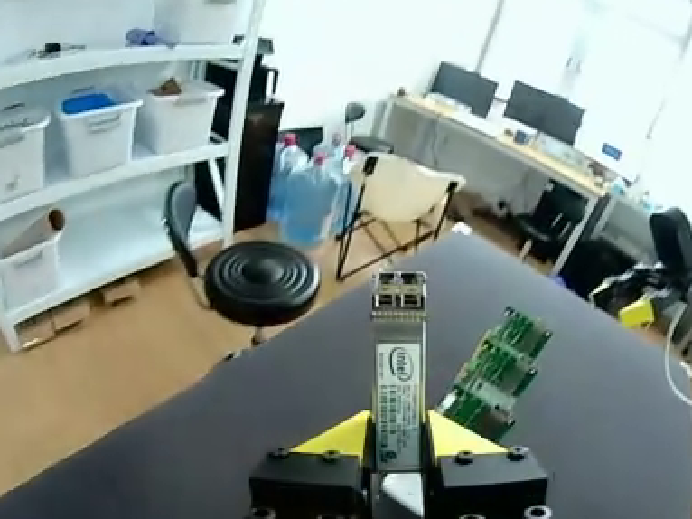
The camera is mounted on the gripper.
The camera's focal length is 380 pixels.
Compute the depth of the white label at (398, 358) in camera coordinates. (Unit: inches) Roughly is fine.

About 5 in.

